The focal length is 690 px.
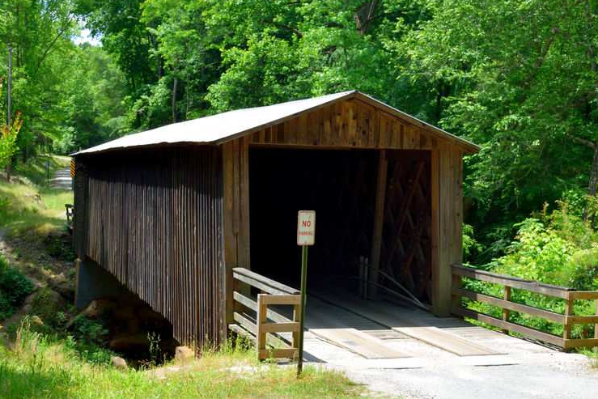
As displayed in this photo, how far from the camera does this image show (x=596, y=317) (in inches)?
353

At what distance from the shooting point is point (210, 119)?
15.1 meters

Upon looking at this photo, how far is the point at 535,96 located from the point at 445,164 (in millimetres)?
8124

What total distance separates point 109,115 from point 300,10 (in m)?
29.1

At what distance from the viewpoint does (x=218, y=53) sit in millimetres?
32922

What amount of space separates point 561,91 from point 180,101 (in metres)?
20.2

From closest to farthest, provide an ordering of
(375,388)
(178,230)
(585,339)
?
(375,388) → (585,339) → (178,230)

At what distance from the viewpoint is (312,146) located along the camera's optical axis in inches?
418

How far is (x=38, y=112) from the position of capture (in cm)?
3835

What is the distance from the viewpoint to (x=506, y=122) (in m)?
18.3

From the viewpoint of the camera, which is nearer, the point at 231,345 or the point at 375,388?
the point at 375,388

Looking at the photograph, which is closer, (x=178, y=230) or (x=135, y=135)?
(x=178, y=230)

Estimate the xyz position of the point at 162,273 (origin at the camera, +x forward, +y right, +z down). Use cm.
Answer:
(1232, -245, 133)

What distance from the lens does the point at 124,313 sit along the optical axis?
65.5 ft

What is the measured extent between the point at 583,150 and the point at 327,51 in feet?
30.7

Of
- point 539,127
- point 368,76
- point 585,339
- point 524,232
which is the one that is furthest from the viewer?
point 368,76

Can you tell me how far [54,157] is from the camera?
60208 millimetres

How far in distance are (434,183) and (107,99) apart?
41.9 meters

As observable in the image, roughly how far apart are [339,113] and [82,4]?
33.4 metres

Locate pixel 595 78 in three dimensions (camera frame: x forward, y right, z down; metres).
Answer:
(17.84, 7.62, -3.12)

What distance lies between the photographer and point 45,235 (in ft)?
76.4

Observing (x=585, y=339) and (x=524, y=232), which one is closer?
(x=585, y=339)

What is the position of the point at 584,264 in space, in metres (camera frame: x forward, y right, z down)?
(11.15, 4.63, 1.05)
